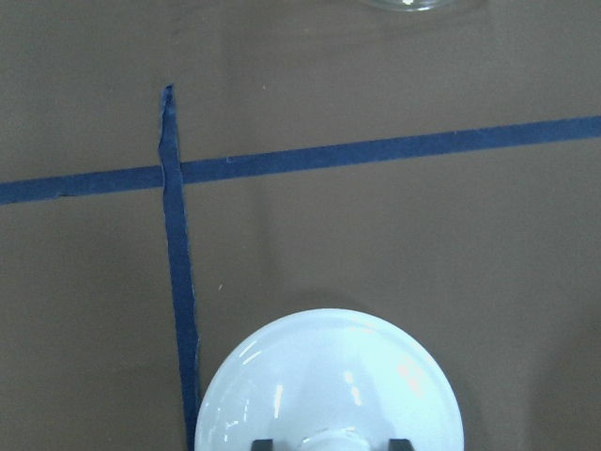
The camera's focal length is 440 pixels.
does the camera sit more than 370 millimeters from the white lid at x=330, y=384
no
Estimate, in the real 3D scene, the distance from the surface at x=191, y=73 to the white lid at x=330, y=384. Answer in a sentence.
The surface at x=191, y=73 and the white lid at x=330, y=384 are 14.6 centimeters apart.
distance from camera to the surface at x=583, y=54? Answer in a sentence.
The surface at x=583, y=54 appears at a camera distance of 19.8 centimeters.
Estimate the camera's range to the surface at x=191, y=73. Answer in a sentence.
The surface at x=191, y=73 is at a depth of 19.6 centimeters.
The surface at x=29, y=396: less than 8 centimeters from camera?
no
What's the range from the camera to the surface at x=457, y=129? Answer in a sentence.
Relative to the camera, the surface at x=457, y=129 sits at a depth of 19.6 centimeters.
